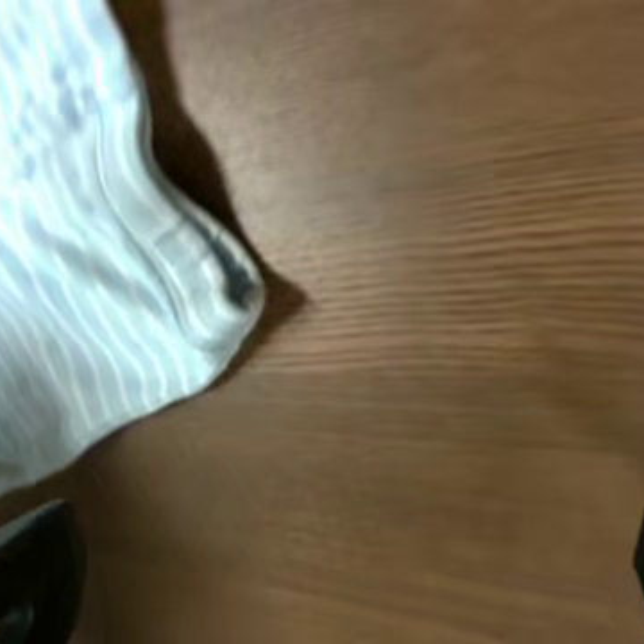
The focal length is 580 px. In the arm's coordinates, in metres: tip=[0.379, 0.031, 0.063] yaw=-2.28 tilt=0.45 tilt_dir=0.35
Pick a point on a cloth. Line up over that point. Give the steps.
Cloth: pixel (76, 287)
Spot straight below the gripper: (477, 393)
Error right in the image ≈ -0.150 m
Error up in the image ≈ 0.019 m
Image right, in the arm's axes = (cos(yaw), sin(yaw)) = (cos(-2.28), sin(-2.28)) = (-0.651, -0.759)
Image up, in the arm's axes = (-sin(yaw), cos(yaw)) = (0.759, -0.651)
Move = error right * image right + error up * image up = -0.150 * (-0.651, -0.759) + 0.019 * (0.759, -0.651) = (0.112, 0.101) m
Goal = tip + move = (0.379, 0.031) + (0.112, 0.101) = (0.491, 0.132) m
Length of the move = sqrt(0.112^2 + 0.101^2) = 0.151 m
Lined up before the move (within 0.02 m)? 0.151 >= 0.02, so no
